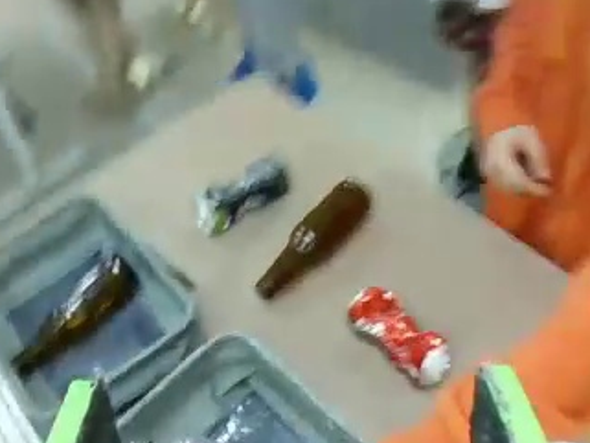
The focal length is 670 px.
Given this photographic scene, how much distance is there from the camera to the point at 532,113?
0.759 m

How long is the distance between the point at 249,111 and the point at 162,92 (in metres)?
1.627

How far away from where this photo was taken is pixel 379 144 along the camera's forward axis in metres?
2.183

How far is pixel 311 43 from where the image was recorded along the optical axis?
263.3 centimetres

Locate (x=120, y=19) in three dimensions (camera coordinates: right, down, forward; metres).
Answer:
(-0.656, -0.762, 2.380)

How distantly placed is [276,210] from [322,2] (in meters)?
2.178

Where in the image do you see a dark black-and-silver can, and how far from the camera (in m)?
(243,193), 0.885 m

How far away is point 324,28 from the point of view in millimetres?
2704

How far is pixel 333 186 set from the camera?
0.918 meters

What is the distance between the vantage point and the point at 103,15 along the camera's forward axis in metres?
2.325

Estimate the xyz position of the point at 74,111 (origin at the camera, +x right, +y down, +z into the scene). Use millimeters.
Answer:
(-897, -448, 2593)

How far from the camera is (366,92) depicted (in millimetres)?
2372

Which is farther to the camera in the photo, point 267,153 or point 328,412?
point 267,153

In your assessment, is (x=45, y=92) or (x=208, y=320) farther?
(x=45, y=92)

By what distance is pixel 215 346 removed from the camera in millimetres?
655

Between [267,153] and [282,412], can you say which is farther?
[267,153]

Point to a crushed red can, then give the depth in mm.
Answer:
[401,335], 700 mm

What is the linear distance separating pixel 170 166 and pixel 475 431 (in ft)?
2.957

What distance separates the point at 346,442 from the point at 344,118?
70.88 inches
